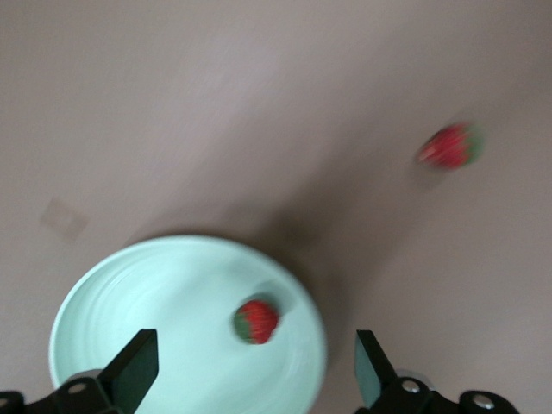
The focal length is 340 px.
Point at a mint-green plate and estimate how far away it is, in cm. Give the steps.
Location: (181, 286)
Opposite edges: (53, 324), (321, 324)
Size in the image = 321 - 53 = 268 px
Real size ≈ 19.2 cm
Distance = focal length · real size / size in the image = 340 · 19.2 / 268 = 24.4 cm
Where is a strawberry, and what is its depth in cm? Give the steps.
Location: (255, 319)
Opposite edges: (244, 340), (266, 302)
Size in the image = √((266 - 244)² + (340 - 302)²) = 44 px
Real size ≈ 3.0 cm
Distance = focal length · real size / size in the image = 340 · 3.0 / 44 = 23.2 cm
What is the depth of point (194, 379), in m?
0.27
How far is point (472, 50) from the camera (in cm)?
23.7
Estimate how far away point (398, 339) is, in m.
0.28
